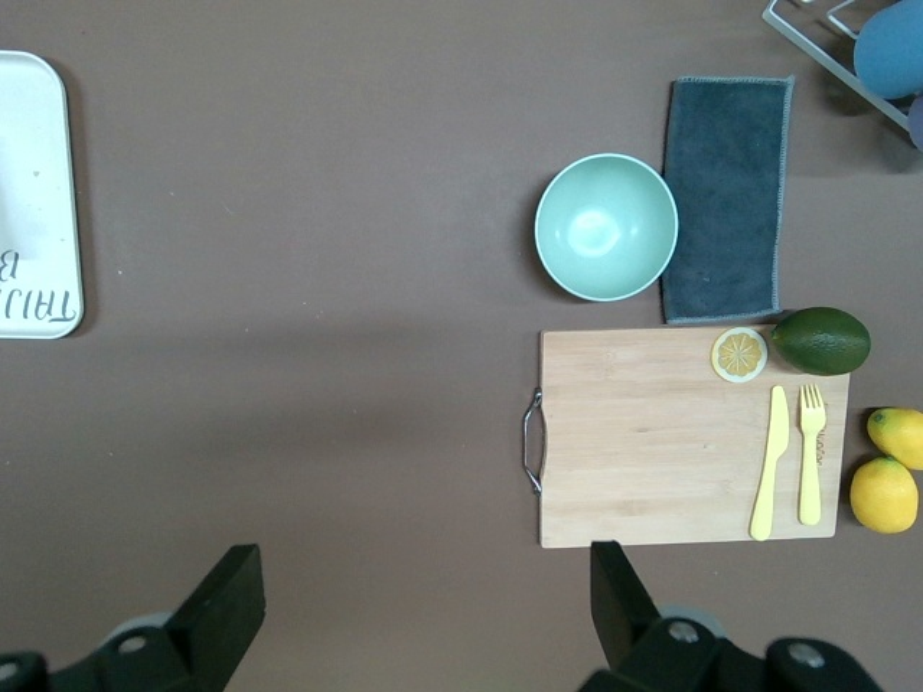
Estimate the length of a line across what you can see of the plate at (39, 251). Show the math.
Actual span ≈ 26.3 cm
Opposite edges: (41, 59), (41, 338)
Span in pixels = 338 − 59 = 279 px
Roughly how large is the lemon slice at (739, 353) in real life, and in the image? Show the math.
Actual span ≈ 5.8 cm
Opposite edges: (718, 375), (759, 334)
Span in pixels = √((759 − 718)² + (375 − 334)²) = 58 px
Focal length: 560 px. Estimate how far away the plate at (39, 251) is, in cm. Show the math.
Depth = focal length × actual span ÷ span in pixels = 560 × 26.3 ÷ 279 = 52.8 cm
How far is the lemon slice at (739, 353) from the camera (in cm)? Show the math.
Depth = focal length × actual span ÷ span in pixels = 560 × 5.8 ÷ 58 = 56.0 cm
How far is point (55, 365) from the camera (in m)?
0.562
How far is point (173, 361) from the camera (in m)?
0.566
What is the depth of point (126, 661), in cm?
9.8
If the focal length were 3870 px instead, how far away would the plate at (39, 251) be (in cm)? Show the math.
Depth = focal length × actual span ÷ span in pixels = 3870 × 26.3 ÷ 279 = 364.8 cm
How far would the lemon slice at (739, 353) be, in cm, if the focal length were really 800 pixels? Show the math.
Depth = focal length × actual span ÷ span in pixels = 800 × 5.8 ÷ 58 = 80.0 cm
